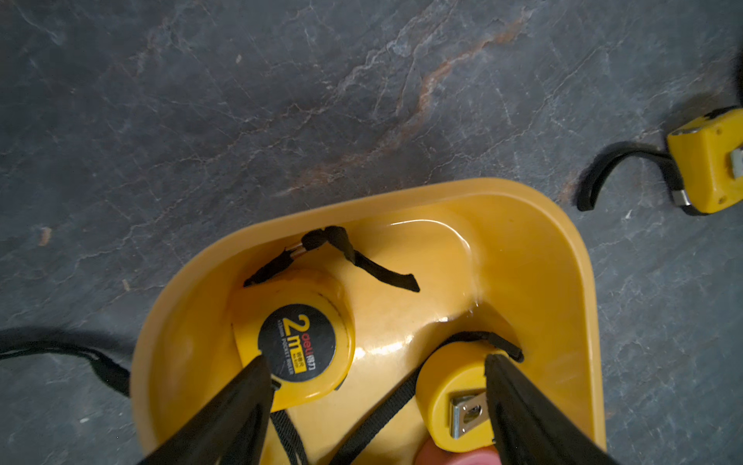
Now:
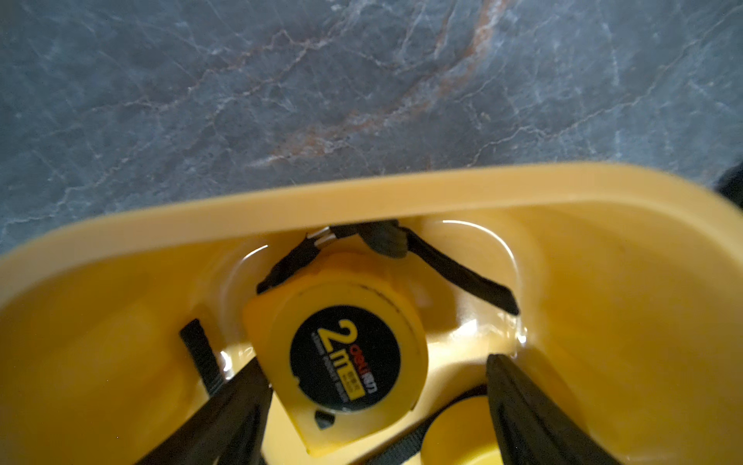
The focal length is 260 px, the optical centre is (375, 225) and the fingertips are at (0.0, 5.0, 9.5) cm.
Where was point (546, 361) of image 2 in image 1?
[493, 309]
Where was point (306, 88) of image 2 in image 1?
[312, 140]
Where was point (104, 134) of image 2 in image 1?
[163, 183]
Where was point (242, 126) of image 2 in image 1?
[268, 168]
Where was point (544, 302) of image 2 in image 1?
[485, 267]
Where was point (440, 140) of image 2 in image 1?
[405, 167]
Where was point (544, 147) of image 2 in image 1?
[472, 166]
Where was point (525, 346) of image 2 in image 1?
[477, 301]
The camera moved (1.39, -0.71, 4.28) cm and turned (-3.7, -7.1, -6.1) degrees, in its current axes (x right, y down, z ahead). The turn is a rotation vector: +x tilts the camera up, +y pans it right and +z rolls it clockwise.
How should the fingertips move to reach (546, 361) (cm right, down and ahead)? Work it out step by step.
Match in image 1: (493, 309)
Lens distortion: small
With the camera's turn undone = (493, 309) rotated by (3.7, 7.1, 6.1) degrees = (522, 310)
Parallax in y = 310 - 361 = -51 px
Pixels from centre = 310 - 225 = 85 px
Depth = (focal length * move down - pixels from centre * move ahead) / parallax = (260 * (-0.71) - 85 * 4.28) / (-51) = (-184.6 - 363.8) / (-51) = -548.4 / (-51) = 10.8 cm
Right of the camera ~ 7.1 cm
Down from the camera ~ 5.3 cm
From the fingertips = (right, down, depth) - fingertips = (7.1, 5.3, 10.8) - (0.0, 5.0, 9.5) = (7.1, 0.3, 1.3) cm
If I closed now, would that point be between the fingertips? no
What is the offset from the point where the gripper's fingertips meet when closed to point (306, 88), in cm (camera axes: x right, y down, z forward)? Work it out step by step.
Match in image 1: (312, 140)
Lens distortion: small
With the camera's turn undone = (312, 140) rotated by (3.7, 7.1, 6.1) degrees = (354, 118)
Parallax in x = 354 - 306 = 48 px
Pixels from centre = 354 - 375 = -21 px
Depth = (focal length * move right - pixels from centre * move ahead) / parallax = (260 * 1.39 - (-21) * 4.28) / 48 = (361.4 - (-89.88)) / 48 = 451.28 / 48 = 9.4 cm
Right of the camera ~ -2.5 cm
Down from the camera ~ -4.6 cm
From the fingertips = (right, down, depth) - fingertips = (-2.5, -4.6, 9.4) - (0.0, 5.0, 9.5) = (-2.5, -9.6, -0.1) cm
If I closed now, would that point be between the fingertips? no
